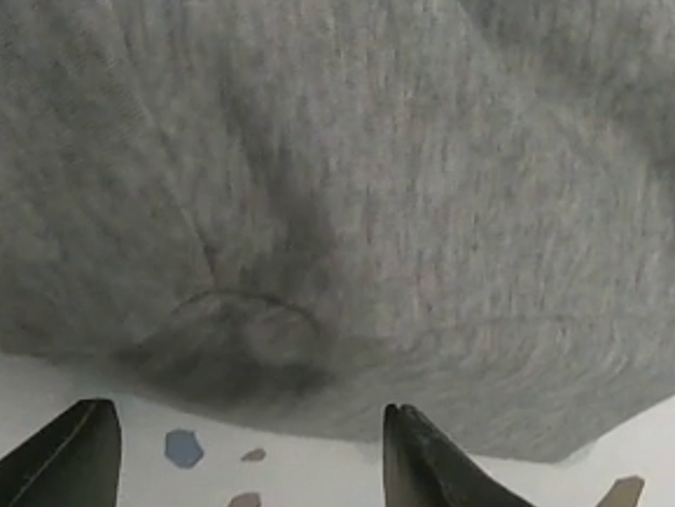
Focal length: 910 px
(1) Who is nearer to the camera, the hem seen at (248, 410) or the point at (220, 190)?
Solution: the point at (220, 190)
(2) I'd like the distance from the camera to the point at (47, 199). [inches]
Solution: about 5.4 inches
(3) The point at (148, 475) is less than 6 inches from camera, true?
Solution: no
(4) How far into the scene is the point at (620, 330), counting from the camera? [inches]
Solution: about 7.2 inches
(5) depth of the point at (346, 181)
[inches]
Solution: about 5.5 inches
